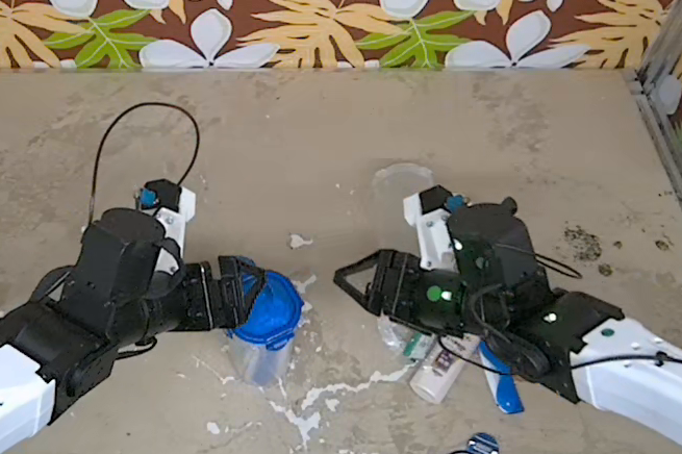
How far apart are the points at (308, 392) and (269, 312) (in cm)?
16.2
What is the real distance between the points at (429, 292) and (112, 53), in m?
0.71
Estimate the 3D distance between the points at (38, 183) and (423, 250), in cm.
58.1
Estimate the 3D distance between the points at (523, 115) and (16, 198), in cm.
77.3
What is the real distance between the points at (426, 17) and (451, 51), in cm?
9.1
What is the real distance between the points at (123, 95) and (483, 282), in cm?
70.6
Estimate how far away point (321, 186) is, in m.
1.09
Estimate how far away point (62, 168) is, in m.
1.11
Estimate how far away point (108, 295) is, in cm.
62.0
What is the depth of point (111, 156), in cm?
114.1
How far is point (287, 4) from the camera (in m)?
1.17
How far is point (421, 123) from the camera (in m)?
1.19
